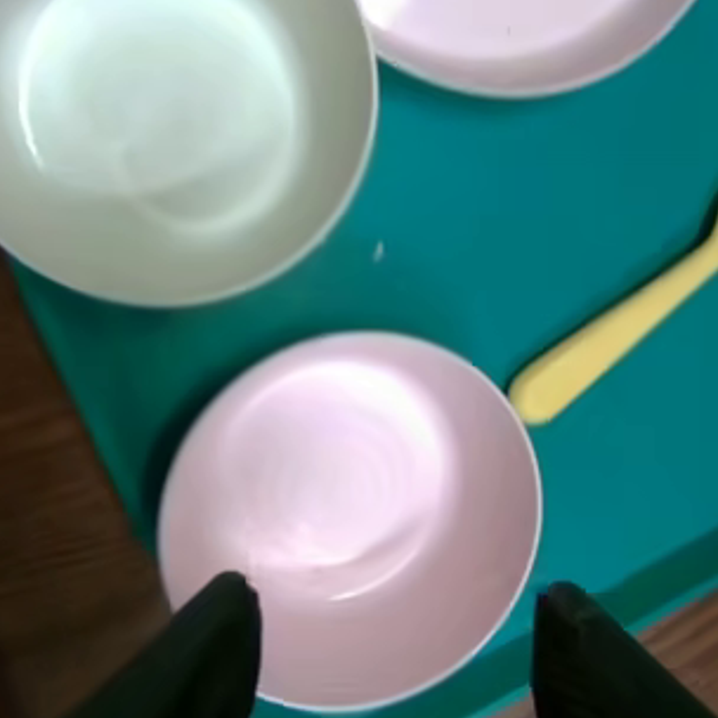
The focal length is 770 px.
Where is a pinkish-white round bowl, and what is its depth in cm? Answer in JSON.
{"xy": [348, 501], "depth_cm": 27.0}
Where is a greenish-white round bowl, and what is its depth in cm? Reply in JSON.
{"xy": [135, 105], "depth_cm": 24.2}
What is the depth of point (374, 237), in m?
0.274
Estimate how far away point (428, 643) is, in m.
0.256
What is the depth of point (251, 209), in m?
0.254
